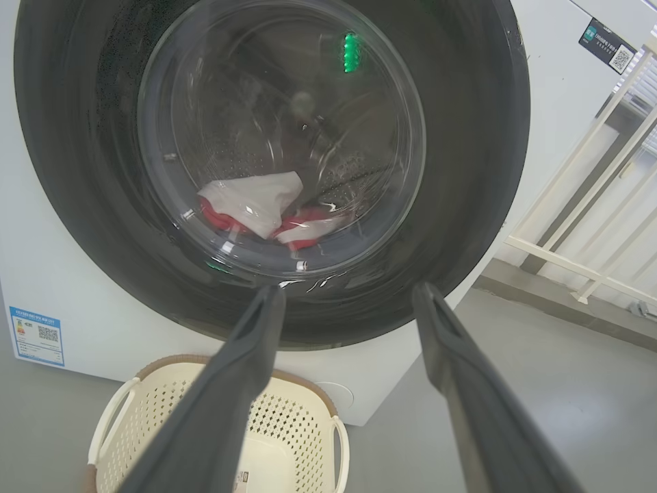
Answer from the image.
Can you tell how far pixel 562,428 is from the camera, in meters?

0.866 meters

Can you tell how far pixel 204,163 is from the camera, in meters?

0.457 meters

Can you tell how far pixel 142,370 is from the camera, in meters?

0.448 meters

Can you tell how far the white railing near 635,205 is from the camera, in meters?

1.392 meters

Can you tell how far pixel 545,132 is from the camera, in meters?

0.355 meters

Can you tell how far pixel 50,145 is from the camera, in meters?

0.323 meters

